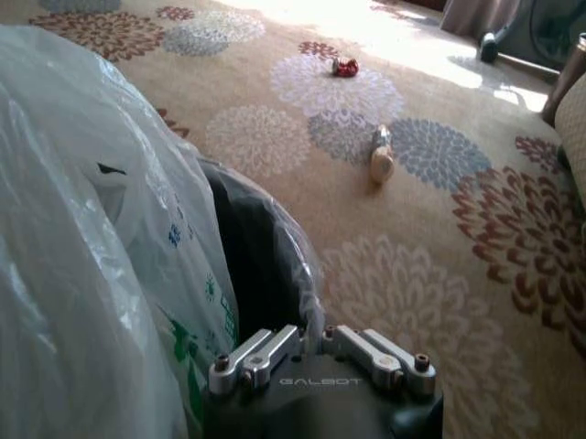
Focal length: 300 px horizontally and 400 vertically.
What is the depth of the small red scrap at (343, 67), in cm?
139.6
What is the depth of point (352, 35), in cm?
174.6
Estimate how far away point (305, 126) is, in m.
1.00
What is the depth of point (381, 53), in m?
1.60
